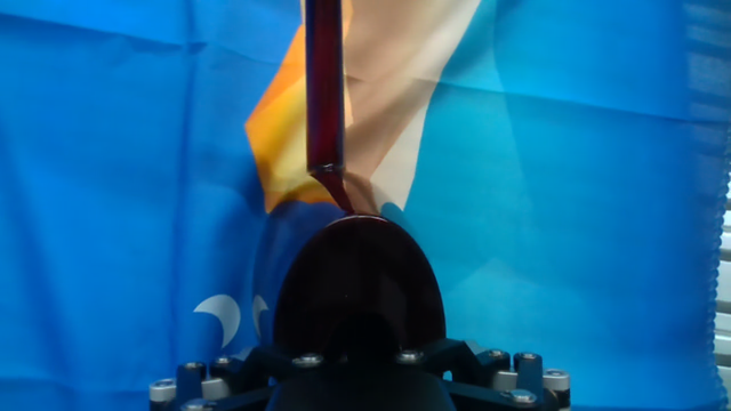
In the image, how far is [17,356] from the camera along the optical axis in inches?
12.75

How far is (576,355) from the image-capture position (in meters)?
0.368

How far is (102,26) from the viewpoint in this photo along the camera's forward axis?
13.67 inches

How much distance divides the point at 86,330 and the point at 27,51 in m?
0.186

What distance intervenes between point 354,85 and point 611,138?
7.73 inches

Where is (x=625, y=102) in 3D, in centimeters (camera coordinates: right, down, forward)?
(19.3, -7.4, 39.2)

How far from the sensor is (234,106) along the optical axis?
0.349 m

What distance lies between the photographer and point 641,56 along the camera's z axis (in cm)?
39.7

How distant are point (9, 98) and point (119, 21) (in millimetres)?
86

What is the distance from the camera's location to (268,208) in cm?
34.9

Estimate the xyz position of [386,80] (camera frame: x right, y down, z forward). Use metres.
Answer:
(0.012, -0.085, 0.364)

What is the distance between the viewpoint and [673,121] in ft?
1.296

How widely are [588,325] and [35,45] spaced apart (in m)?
0.425

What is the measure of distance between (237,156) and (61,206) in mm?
115

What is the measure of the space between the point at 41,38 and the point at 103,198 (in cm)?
11.4

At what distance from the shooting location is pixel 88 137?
0.340 m

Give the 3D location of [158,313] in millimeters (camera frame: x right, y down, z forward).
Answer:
(-137, 73, 336)

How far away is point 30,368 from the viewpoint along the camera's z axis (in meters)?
0.324

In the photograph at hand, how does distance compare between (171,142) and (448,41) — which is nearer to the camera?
(171,142)

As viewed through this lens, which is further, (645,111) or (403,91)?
(645,111)

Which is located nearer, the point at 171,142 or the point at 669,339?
the point at 171,142
